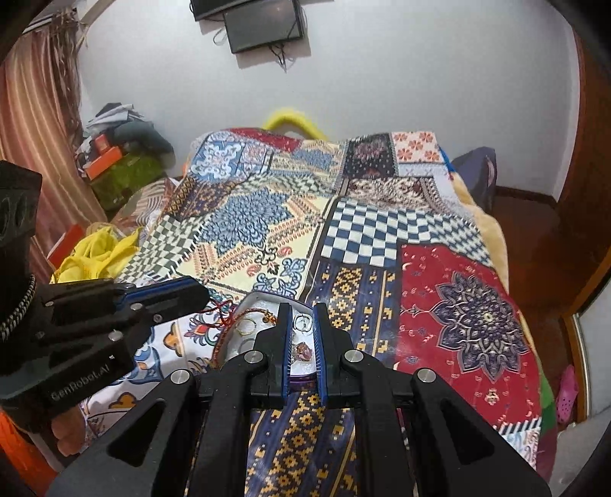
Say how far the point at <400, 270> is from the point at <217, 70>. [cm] 131.6
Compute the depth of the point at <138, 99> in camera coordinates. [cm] 102.8
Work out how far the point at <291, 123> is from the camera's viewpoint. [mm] 1109
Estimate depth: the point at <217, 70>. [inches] 36.2
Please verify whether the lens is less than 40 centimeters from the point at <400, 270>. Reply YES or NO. YES
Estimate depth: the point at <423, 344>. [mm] 142
